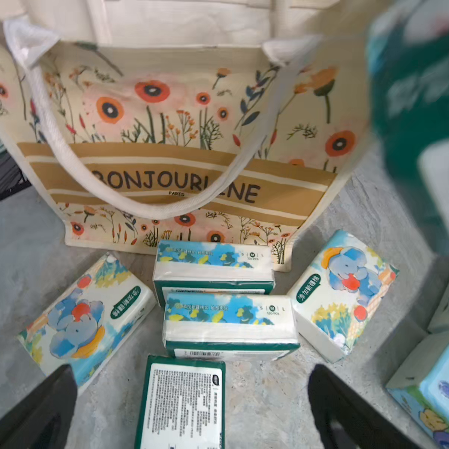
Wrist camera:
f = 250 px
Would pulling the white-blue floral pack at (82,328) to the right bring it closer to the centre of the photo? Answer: yes
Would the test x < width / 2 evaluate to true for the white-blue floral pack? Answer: yes
